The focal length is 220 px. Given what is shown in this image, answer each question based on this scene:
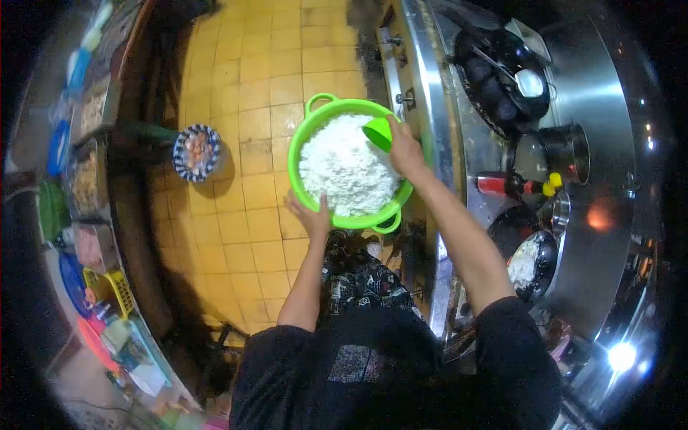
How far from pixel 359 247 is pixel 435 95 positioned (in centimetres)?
93.7

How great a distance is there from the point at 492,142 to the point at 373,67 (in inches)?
34.18

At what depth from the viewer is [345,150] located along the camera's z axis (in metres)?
0.565

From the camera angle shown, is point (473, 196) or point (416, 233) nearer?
point (473, 196)

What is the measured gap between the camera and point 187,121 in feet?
3.419

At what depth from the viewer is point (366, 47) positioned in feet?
3.521

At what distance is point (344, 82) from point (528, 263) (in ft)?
4.302

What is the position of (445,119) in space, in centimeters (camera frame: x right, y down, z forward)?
(29.6, -25.9, 52.4)

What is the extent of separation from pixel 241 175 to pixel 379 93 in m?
0.951

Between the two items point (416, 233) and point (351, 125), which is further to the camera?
point (416, 233)

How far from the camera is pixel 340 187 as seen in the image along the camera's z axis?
60.1 centimetres

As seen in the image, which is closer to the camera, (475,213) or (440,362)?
(440,362)

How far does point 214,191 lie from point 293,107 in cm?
67.7

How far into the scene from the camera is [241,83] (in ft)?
3.505

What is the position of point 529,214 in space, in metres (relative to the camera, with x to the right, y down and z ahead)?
(0.734, 0.008, 0.617)

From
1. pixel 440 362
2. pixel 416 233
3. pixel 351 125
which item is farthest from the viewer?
pixel 416 233

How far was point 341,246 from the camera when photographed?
1.143m

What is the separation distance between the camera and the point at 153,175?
1.092 metres

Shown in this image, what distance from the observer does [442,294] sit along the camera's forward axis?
0.600 meters

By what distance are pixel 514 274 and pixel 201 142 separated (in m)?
1.481

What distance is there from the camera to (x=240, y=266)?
127.6 cm

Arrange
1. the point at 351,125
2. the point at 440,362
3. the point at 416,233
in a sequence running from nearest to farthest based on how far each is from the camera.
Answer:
the point at 440,362 → the point at 351,125 → the point at 416,233

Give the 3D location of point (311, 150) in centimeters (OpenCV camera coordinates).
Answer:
(-8.1, -17.6, 61.0)
